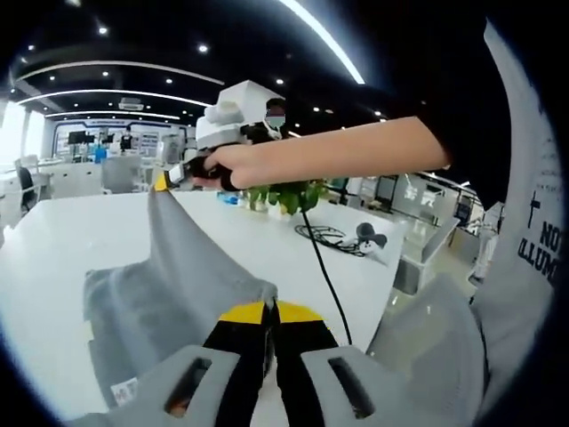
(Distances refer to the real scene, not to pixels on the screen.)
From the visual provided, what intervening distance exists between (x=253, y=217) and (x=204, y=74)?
3.899m

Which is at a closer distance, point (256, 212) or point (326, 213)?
point (256, 212)

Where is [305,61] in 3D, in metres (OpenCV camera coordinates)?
(0.450, -2.554, 2.305)

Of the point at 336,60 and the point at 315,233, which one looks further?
the point at 336,60

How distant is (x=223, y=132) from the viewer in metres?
0.245

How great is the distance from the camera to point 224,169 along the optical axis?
0.873 ft

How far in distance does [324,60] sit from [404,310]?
3.295m

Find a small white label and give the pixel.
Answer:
(124, 388)

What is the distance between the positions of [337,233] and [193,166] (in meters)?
0.747

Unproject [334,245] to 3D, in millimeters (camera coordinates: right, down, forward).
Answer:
(213, 110, 684)

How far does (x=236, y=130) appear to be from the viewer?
10.19 inches

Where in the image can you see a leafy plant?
[289, 194]

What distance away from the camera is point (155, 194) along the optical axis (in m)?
0.273

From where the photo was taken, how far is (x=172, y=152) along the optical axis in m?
2.942

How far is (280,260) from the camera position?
0.523 m

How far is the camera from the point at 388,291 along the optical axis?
1.426ft

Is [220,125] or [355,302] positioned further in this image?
[355,302]

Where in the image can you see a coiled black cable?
(329,235)

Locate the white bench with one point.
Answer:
(53, 240)

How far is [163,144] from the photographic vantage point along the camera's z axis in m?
2.932

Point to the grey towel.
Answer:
[169, 294]

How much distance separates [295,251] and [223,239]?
0.232 m
